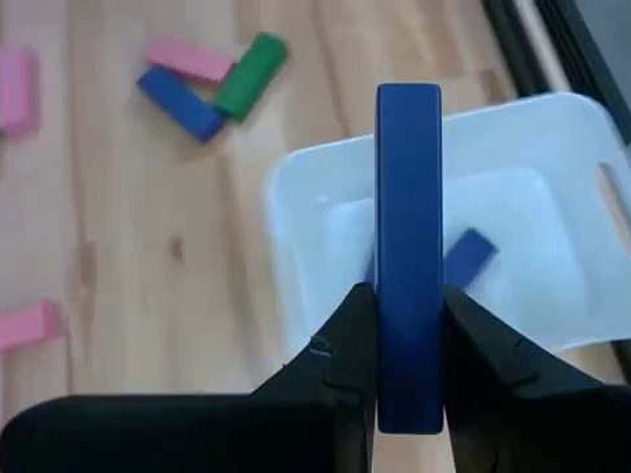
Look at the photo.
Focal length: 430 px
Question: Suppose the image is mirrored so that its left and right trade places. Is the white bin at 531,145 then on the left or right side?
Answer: left

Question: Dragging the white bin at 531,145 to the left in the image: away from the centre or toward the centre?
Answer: toward the centre

